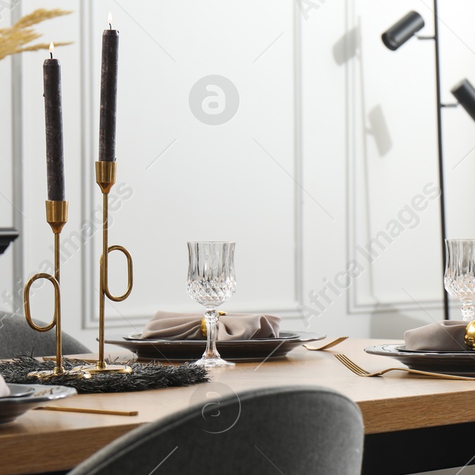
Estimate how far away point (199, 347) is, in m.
1.512
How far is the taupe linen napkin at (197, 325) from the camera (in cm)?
155.2
